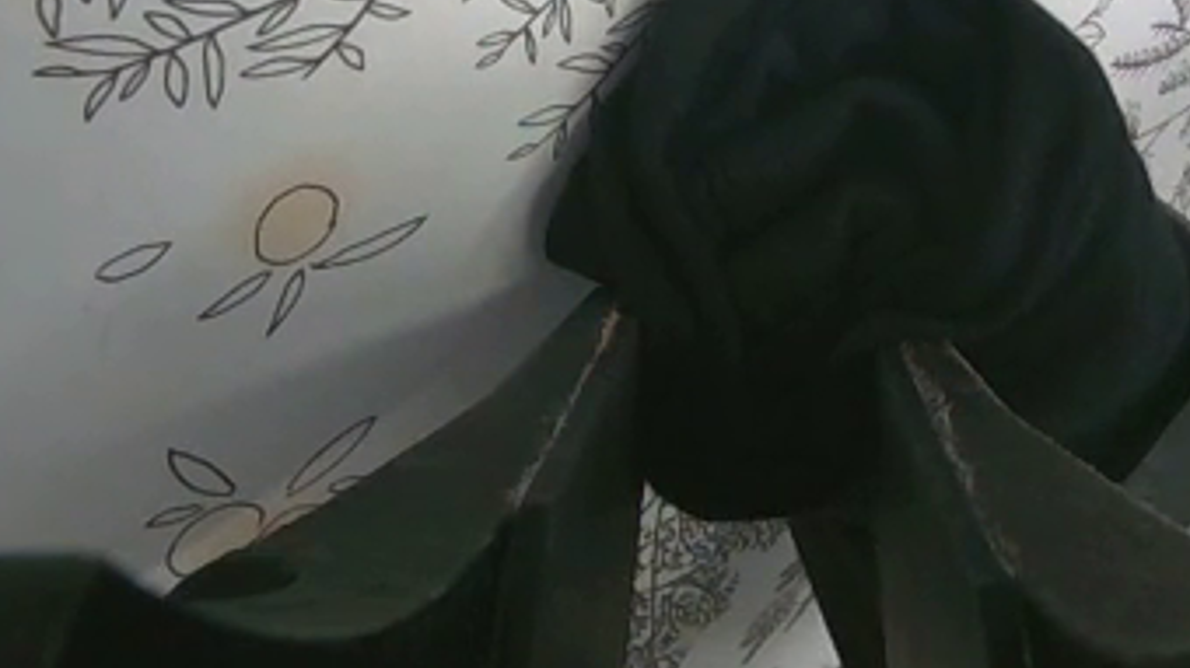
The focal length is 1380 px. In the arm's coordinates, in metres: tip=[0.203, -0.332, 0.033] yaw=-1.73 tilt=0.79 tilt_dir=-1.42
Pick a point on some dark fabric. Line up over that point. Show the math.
Dark fabric: at (855, 148)
Going straight down, the gripper lands at: (750, 325)
Gap right in the image ≈ 0.011 m
Gap up in the image ≈ 0.020 m
Image right, in the arm's axes = (cos(yaw), sin(yaw)) = (cos(-1.73), sin(-1.73)) = (-0.159, -0.987)
Image up, in the arm's axes = (-sin(yaw), cos(yaw)) = (0.987, -0.159)
Move = gap right × image right + gap up × image up = 0.011 × (-0.159, -0.987) + 0.020 × (0.987, -0.159) = (0.018, -0.014) m
Goal = tip + move = (0.203, -0.332) + (0.018, -0.014) = (0.221, -0.346) m
Length of the move = √(0.018² + (-0.014)²) = 0.023 m
Lined up before the move (within 0.02 m)? 0.023 ≥ 0.02, so no
